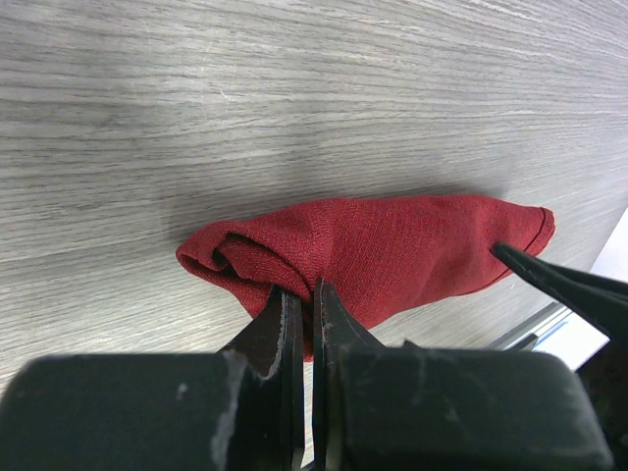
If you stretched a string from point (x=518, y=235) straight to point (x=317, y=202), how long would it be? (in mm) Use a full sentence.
From point (x=518, y=235) to point (x=317, y=202) it is 159 millimeters.
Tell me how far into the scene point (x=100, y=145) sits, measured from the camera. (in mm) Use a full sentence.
The camera's distance to point (x=100, y=145) comes out to 112 millimeters.
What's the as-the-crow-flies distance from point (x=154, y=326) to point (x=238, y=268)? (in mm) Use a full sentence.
Point (x=238, y=268) lies at a distance from point (x=154, y=326) of about 50 millimeters.
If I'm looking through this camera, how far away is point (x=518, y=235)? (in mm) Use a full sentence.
From the viewpoint of this photo, point (x=518, y=235) is 252 millimeters away.
